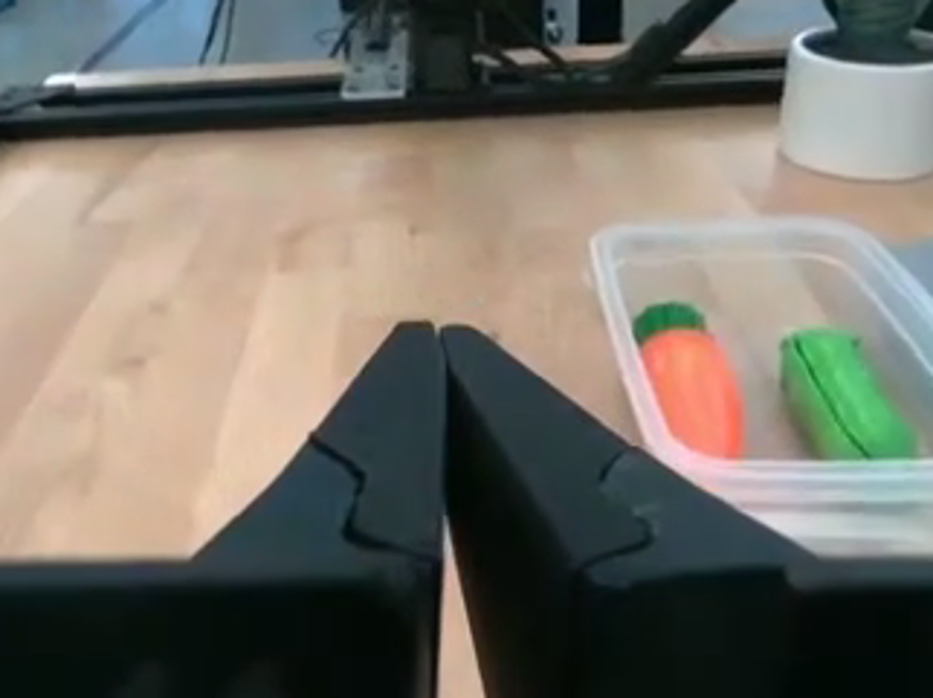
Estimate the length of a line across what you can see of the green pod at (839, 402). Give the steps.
Physical span ≈ 3.3 cm
Edges: (798, 427), (875, 381)
Apparent span = √((875 - 798)² + (427 - 381)²) = 90 px
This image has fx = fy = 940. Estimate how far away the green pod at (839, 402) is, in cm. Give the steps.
Distance from the camera = focal length × physical span / apparent span = 940 × 3.3 / 90 = 34.5 cm
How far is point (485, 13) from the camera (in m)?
0.719
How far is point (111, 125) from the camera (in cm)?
75.2
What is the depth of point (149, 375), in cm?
44.7
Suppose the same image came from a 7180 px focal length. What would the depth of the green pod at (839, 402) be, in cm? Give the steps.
Distance from the camera = focal length × physical span / apparent span = 7180 × 3.3 / 90 = 263.3 cm
